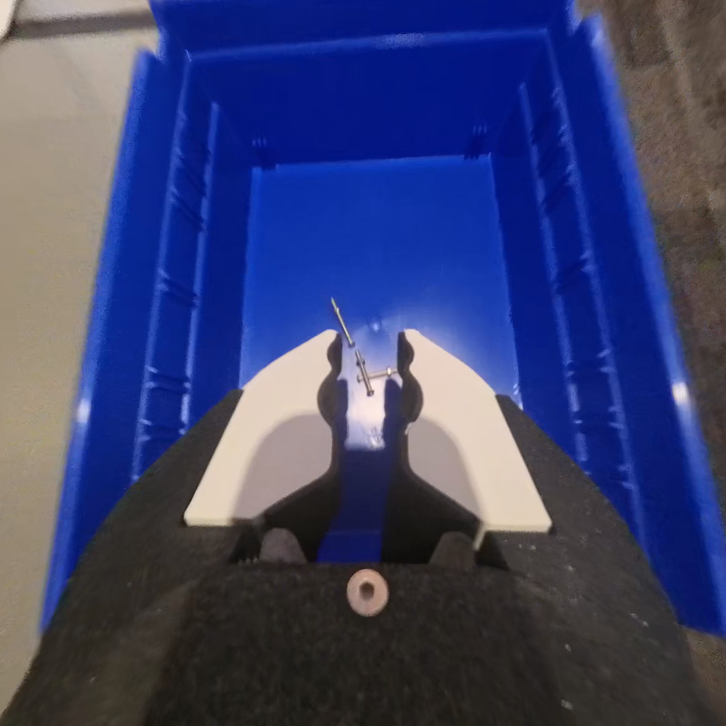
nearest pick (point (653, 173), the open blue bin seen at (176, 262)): The open blue bin seen at (176, 262)
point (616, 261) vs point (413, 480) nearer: Point (413, 480)
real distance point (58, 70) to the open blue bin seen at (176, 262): 30 centimeters
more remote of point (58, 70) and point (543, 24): Point (58, 70)
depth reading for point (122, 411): 14 centimeters
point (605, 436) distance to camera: 14 centimeters
